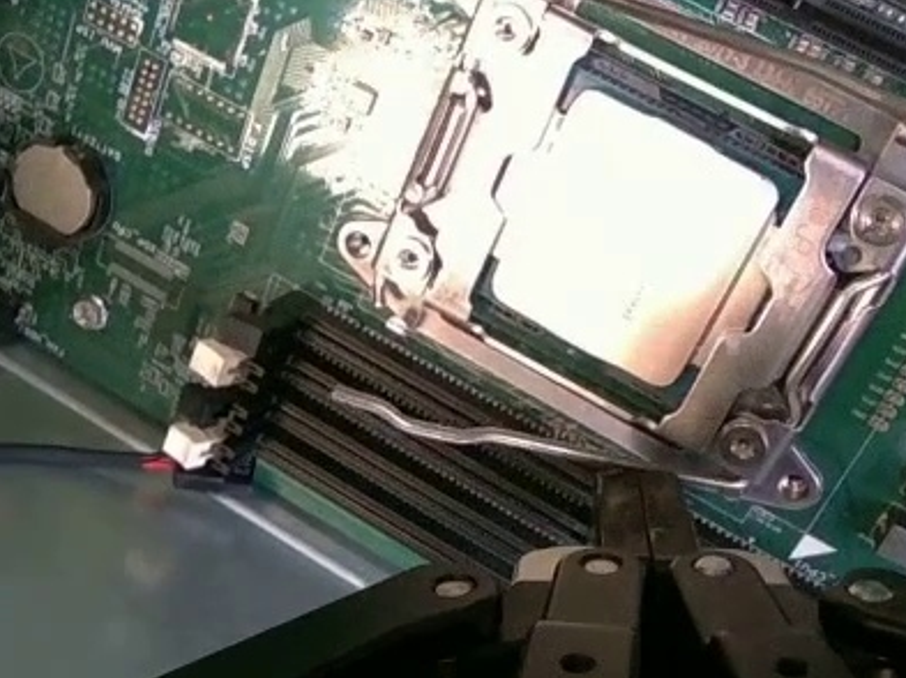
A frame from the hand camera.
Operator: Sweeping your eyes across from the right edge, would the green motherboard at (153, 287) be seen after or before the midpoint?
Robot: after
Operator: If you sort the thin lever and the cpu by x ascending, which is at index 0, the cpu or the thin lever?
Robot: the thin lever
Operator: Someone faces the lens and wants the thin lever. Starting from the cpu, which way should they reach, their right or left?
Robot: right
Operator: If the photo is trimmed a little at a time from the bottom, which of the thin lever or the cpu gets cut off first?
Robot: the thin lever
